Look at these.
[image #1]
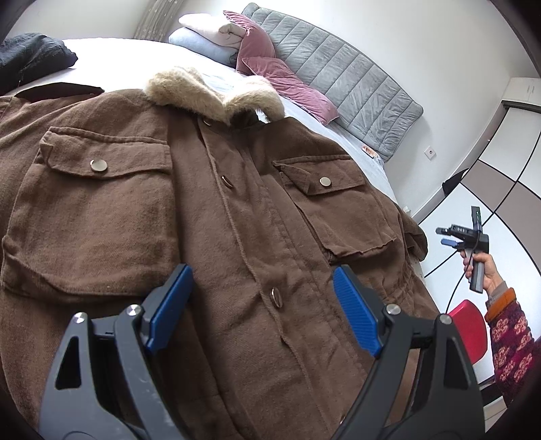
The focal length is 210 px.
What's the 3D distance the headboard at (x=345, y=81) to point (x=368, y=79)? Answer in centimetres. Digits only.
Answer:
18.7
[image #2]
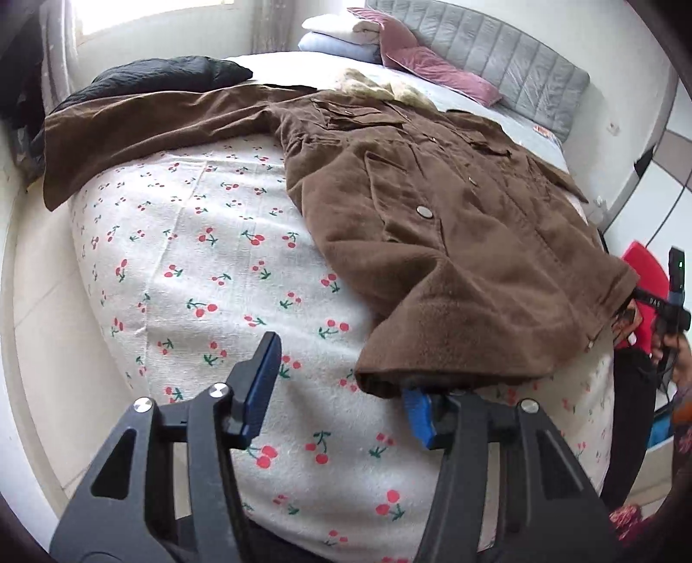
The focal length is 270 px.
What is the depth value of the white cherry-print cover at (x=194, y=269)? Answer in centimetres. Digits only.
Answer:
15.6
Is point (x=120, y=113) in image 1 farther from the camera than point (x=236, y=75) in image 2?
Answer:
No
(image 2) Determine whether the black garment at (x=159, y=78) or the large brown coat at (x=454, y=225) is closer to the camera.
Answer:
large brown coat
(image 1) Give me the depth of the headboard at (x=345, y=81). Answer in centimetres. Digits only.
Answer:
118.3
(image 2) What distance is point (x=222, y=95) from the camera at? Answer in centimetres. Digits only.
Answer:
34.8
